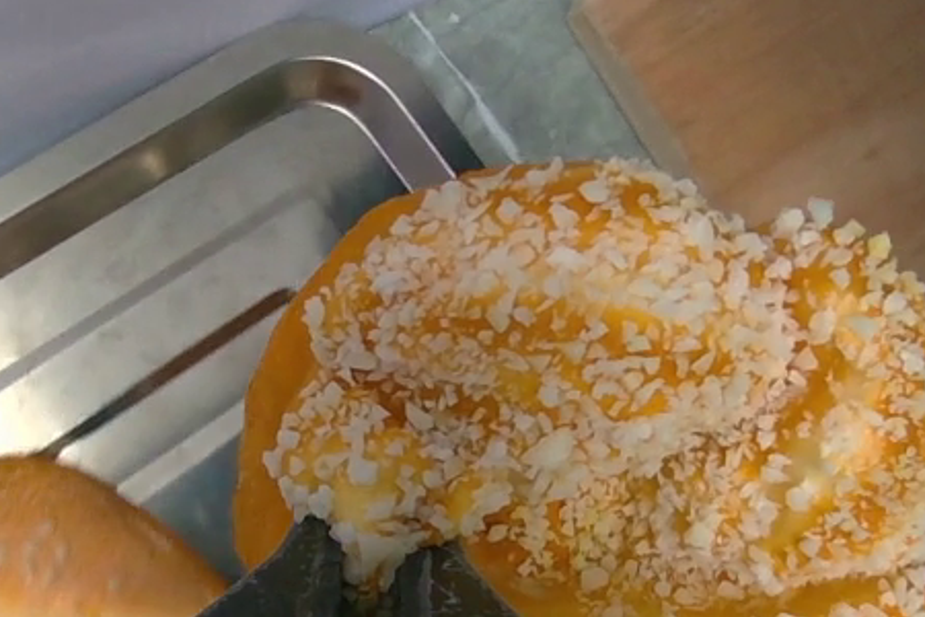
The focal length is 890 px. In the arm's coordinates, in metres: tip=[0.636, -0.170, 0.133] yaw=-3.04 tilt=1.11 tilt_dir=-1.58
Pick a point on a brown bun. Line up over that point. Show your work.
Brown bun: pixel (75, 578)
Where the gripper would land: (391, 508)
Gap right in the image: about -0.059 m
Gap up in the image: about -0.011 m
Image right, in the arm's axes = (cos(yaw), sin(yaw)) = (cos(-3.04), sin(-3.04)) = (-0.995, -0.101)
Image up, in the arm's axes = (-sin(yaw), cos(yaw)) = (0.101, -0.995)
Move = gap right * image right + gap up * image up = -0.059 * (-0.995, -0.101) + (-0.011) * (0.101, -0.995) = (0.058, 0.017) m
Goal = tip + move = (0.636, -0.170) + (0.058, 0.017) = (0.694, -0.153) m
Length of the move = sqrt(0.058^2 + 0.017^2) = 0.060 m
Lined up before the move (within 0.02 m)? 0.060 >= 0.02, so no
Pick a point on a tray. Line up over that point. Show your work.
Tray: pixel (93, 284)
Where the gripper would land: (391, 508)
Gap right in the image: about -0.066 m
Gap up in the image: about 0.068 m
Image right, in the arm's axes = (cos(yaw), sin(yaw)) = (cos(-3.04), sin(-3.04)) = (-0.995, -0.101)
Image up, in the arm's axes = (-sin(yaw), cos(yaw)) = (0.101, -0.995)
Move = gap right * image right + gap up * image up = -0.066 * (-0.995, -0.101) + 0.068 * (0.101, -0.995) = (0.073, -0.061) m
Goal = tip + move = (0.636, -0.170) + (0.073, -0.061) = (0.709, -0.231) m
Length of the move = sqrt(0.073^2 + (-0.061)^2) = 0.095 m
Lined up before the move (within 0.02 m)? 0.095 >= 0.02, so no
